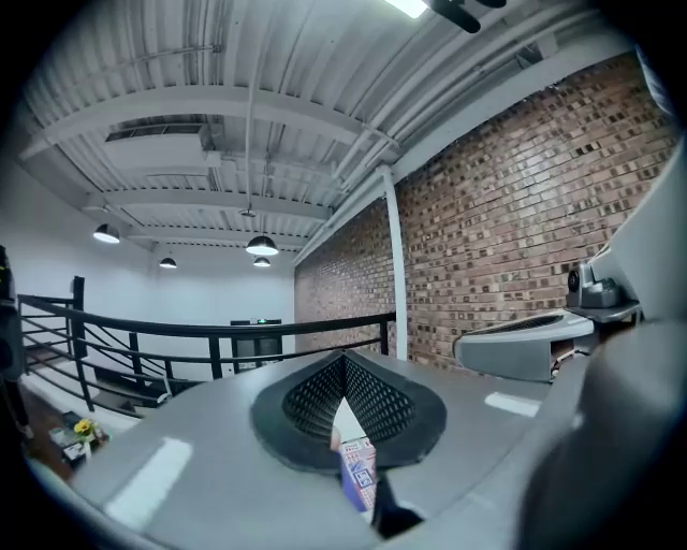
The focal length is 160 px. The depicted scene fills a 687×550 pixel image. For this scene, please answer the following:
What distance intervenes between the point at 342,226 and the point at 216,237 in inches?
143.07

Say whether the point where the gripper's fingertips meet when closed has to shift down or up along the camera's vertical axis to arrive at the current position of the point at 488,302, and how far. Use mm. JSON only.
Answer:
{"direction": "down", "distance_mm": 145}

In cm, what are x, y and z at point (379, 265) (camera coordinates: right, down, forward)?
(42.0, -7.7, 190.8)

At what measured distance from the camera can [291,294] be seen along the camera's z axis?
576.4 cm

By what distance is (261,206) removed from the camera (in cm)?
262.2

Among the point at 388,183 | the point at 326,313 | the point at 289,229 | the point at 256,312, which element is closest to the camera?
the point at 388,183

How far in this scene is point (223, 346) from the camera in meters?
4.866

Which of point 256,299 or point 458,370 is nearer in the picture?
point 458,370

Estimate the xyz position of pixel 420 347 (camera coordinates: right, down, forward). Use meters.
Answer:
(0.687, 0.681, 1.315)

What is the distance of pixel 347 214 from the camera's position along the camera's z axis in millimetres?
2674

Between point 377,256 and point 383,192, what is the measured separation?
0.789m

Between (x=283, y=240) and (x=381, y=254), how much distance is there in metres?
3.728

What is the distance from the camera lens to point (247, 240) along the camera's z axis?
421.6cm

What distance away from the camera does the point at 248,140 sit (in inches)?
44.63

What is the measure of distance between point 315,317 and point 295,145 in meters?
3.558

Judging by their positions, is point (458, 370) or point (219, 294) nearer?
point (458, 370)

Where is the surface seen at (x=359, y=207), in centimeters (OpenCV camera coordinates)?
(22.3, -97.1, 234.1)

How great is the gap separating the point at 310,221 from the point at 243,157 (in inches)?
99.25

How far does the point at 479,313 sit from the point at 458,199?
86.0 cm

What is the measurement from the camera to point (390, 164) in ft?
5.680

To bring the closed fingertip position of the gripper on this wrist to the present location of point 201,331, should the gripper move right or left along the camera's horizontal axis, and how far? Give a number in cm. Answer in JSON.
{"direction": "left", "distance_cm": 92.1}

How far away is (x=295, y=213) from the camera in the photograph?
2.916 metres

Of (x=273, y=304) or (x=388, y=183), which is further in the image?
(x=273, y=304)

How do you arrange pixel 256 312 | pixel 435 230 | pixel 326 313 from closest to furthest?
1. pixel 435 230
2. pixel 326 313
3. pixel 256 312

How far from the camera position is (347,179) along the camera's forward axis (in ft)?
6.215

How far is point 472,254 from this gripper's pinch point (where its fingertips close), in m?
1.262

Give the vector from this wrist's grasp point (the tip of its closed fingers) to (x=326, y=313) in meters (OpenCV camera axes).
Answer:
(-0.365, 0.789, 3.168)
